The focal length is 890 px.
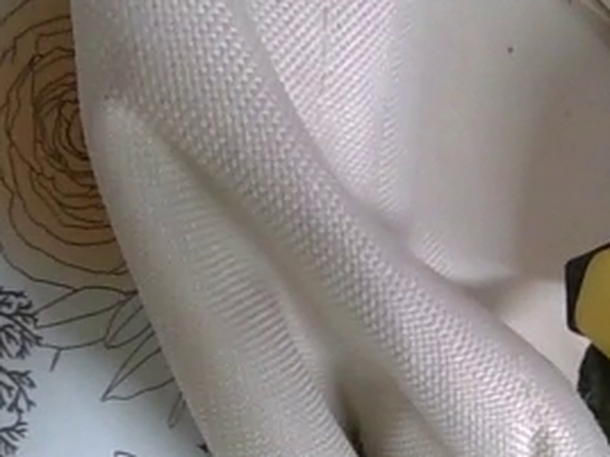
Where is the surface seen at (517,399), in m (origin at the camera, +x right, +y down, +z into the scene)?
(0.029, 0.024, 0.121)

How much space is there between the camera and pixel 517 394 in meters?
0.12

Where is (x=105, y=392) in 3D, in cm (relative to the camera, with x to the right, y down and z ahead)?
(-2.8, 2.3, 12.3)

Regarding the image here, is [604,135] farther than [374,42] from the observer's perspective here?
Yes

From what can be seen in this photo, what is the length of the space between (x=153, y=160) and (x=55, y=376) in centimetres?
3.3

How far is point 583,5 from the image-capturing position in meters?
0.20

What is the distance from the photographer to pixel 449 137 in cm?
16.8

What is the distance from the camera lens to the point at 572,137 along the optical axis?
0.20 metres

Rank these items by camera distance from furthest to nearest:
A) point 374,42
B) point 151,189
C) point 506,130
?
point 506,130 → point 374,42 → point 151,189

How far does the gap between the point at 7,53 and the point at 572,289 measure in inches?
4.17

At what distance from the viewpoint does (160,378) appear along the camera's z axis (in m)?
0.13

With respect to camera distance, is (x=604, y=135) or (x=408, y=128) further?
(x=604, y=135)

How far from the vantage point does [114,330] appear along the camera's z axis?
0.408 ft

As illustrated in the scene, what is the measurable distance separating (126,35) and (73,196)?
0.03 m

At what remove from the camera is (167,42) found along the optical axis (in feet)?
0.33

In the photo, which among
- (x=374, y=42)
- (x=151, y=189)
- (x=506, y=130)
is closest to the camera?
(x=151, y=189)

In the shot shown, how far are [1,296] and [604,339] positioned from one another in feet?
0.33

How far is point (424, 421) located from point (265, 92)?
5.2 centimetres

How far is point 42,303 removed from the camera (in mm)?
117

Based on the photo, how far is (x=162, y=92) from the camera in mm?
103

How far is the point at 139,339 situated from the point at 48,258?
0.061ft

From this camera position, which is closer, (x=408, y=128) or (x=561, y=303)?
(x=408, y=128)

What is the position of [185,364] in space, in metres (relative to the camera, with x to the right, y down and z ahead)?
(-0.016, 0.018, 0.117)
